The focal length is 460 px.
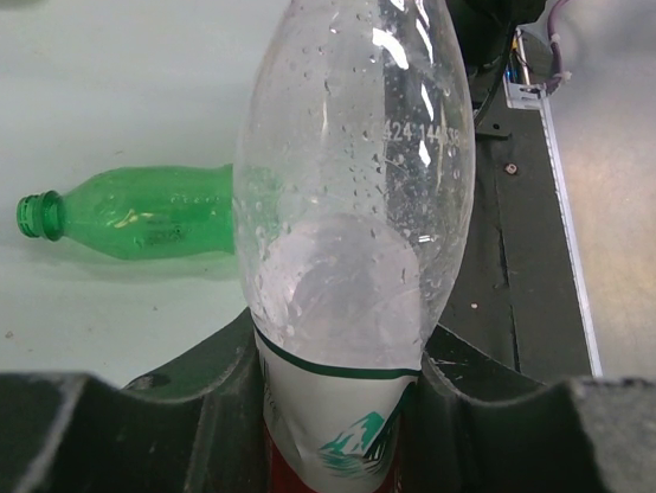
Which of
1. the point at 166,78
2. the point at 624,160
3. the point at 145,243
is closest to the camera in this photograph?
the point at 145,243

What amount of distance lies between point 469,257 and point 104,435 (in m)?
0.34

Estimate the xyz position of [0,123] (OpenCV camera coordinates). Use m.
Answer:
(-0.243, -0.091, 0.346)

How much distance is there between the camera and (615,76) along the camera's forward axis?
459 mm

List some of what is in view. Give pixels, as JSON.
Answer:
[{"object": "clear bottle", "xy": [355, 186]}]

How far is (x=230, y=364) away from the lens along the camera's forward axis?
0.09 m

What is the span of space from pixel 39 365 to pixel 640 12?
2.183ft

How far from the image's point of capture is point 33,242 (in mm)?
317

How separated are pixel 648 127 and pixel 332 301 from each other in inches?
19.45

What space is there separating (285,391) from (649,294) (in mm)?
391

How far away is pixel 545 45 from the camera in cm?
45.6

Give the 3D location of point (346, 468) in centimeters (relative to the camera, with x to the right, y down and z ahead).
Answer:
(0.4, 4.4, 9.2)

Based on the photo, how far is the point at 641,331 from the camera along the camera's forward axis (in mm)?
355

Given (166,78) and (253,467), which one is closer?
(253,467)

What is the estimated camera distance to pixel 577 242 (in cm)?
37.7

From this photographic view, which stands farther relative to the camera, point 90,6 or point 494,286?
point 90,6

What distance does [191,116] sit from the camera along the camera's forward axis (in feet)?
1.22

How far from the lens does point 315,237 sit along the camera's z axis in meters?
0.08
